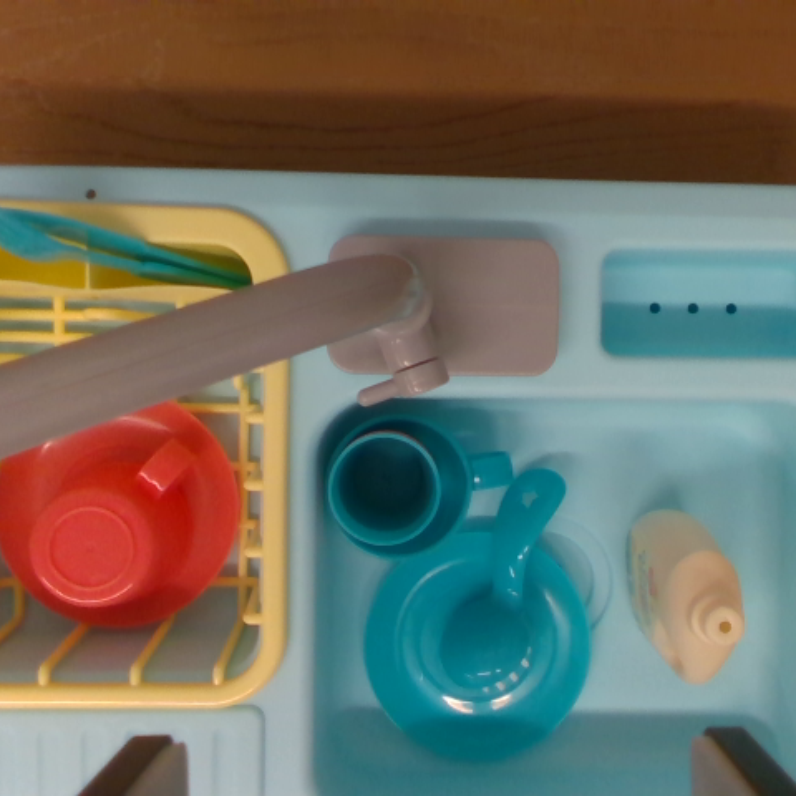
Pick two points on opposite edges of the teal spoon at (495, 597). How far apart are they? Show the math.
True span ~ 8.9 cm
Endpoints: (477, 686), (522, 475)
Apparent span = sqrt((522 - 477)**2 + (686 - 475)**2) = 216 px
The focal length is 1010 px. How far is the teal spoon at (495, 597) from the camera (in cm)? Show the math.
Depth = focal length * true span / apparent span = 1010 * 8.9 / 216 = 41.6 cm
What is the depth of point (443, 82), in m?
0.472
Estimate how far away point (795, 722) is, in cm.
42.4
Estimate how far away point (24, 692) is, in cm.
36.4
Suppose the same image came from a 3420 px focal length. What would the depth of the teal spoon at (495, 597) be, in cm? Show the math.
Depth = focal length * true span / apparent span = 3420 * 8.9 / 216 = 140.9 cm
